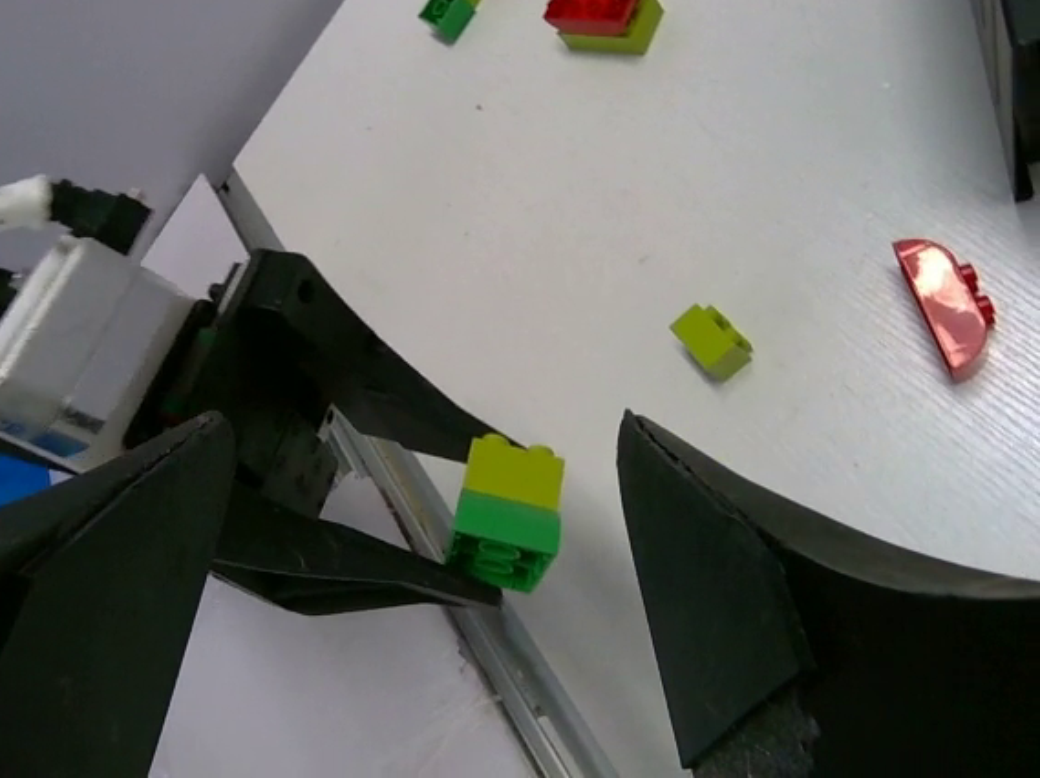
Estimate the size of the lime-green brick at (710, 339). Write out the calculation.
Actual size ≈ 4.0 cm
Opposite edges: (686, 313), (738, 369)
Apparent size = sqrt((738 - 686)^2 + (369 - 313)^2) = 76 px
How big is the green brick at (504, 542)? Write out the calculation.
Actual size ≈ 3.2 cm
Opposite edges: (453, 530), (554, 555)
Apparent size = sqrt((554 - 453)^2 + (555 - 530)^2) = 104 px
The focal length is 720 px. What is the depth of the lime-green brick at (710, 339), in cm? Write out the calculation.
Distance from the camera = focal length * actual size / apparent size = 720 * 4.0 / 76 = 37.9 cm
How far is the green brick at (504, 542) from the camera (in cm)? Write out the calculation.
Distance from the camera = focal length * actual size / apparent size = 720 * 3.2 / 104 = 22.2 cm
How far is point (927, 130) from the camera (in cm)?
35.4
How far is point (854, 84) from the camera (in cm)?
38.1
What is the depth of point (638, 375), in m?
0.42
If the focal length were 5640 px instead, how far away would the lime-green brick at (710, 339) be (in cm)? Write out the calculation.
Distance from the camera = focal length * actual size / apparent size = 5640 * 4.0 / 76 = 296.8 cm
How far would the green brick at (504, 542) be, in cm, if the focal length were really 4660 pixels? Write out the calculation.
Distance from the camera = focal length * actual size / apparent size = 4660 * 3.2 / 104 = 143.4 cm
